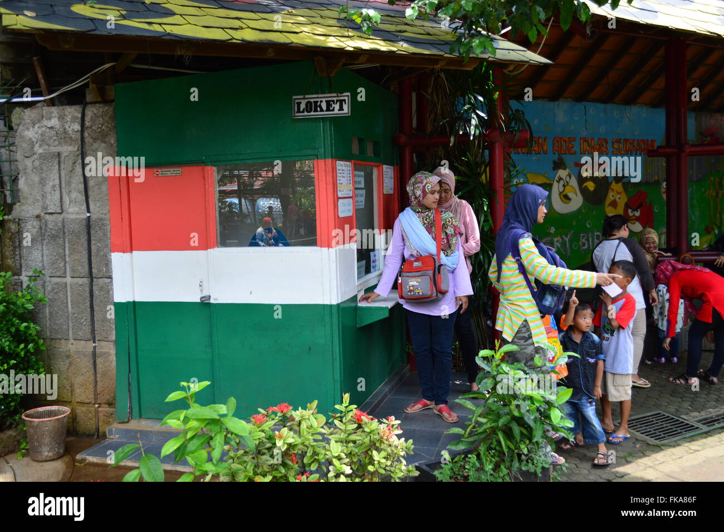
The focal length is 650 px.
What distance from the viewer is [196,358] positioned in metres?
5.47

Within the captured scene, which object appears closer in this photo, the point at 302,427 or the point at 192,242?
the point at 302,427

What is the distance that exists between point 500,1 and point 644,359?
16.9ft

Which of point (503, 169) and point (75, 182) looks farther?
point (503, 169)

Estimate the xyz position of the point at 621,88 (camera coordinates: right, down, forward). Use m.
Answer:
(3.91, -2.66, 9.79)

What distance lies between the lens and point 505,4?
4.49 m

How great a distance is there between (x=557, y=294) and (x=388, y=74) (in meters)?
2.91

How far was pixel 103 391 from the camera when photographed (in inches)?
230

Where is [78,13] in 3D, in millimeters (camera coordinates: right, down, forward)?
(-1810, -1611, 4152)

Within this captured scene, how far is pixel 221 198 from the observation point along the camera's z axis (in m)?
5.32

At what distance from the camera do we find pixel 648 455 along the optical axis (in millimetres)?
5203

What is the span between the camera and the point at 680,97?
26.3 feet

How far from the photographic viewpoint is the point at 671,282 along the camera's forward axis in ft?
22.4

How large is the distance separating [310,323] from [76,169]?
2619 millimetres

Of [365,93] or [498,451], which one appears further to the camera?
[365,93]

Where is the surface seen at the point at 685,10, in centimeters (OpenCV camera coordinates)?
(371, -293, 745)

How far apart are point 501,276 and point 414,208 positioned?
1.04 meters

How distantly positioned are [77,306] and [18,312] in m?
0.49

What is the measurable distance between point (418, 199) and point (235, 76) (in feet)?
5.81

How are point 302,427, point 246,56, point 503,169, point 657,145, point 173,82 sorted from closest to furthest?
point 302,427
point 246,56
point 173,82
point 503,169
point 657,145

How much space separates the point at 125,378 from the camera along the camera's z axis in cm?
568

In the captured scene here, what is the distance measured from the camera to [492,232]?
21.8 ft

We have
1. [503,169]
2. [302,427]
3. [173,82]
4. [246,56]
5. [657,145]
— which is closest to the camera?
[302,427]
